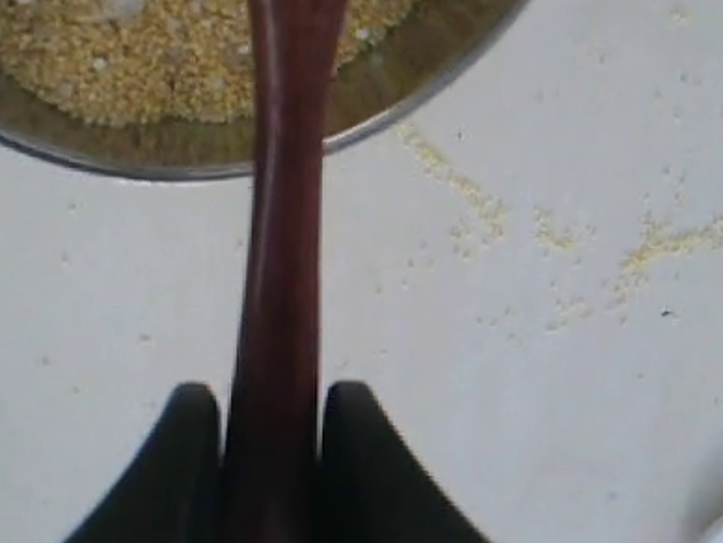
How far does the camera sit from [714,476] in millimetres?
358

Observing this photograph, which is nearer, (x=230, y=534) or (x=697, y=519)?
(x=230, y=534)

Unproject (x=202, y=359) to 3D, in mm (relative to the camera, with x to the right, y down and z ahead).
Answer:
(-46, 25, 264)

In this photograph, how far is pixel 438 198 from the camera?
262 millimetres

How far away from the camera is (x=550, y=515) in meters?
0.342

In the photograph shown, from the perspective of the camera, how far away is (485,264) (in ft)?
0.913

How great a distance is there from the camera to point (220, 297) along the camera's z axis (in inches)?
10.06

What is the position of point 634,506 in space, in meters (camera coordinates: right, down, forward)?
(0.098, 0.084, 0.353)

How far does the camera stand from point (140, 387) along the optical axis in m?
0.262

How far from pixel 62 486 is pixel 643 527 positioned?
213mm

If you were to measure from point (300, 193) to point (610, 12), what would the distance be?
17.1cm

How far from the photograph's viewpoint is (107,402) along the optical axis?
26.1cm

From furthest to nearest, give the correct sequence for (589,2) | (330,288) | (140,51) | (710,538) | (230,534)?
(710,538), (330,288), (589,2), (140,51), (230,534)

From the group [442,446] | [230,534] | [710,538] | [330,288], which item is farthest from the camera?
[710,538]

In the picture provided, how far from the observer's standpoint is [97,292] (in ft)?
0.795

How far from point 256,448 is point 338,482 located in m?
0.011

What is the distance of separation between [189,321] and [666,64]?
0.151 m

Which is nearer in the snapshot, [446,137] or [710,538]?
[446,137]

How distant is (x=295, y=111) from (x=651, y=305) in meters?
0.225

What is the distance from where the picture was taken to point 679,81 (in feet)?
0.874

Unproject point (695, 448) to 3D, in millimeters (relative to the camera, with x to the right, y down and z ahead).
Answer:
(118, 62, 348)

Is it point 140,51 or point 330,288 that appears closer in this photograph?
point 140,51
